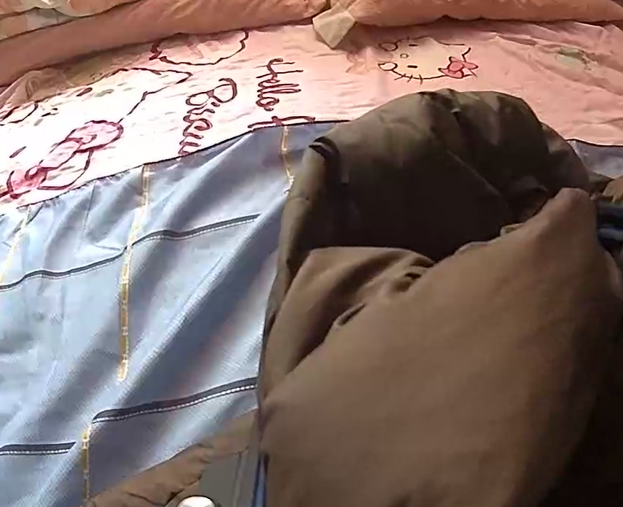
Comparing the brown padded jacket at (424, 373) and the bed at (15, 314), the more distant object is the bed.
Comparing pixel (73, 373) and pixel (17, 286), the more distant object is pixel (17, 286).
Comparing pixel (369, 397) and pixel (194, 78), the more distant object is pixel (194, 78).
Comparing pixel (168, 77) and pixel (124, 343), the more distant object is pixel (168, 77).
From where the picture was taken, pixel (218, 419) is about 26.6 centimeters away.
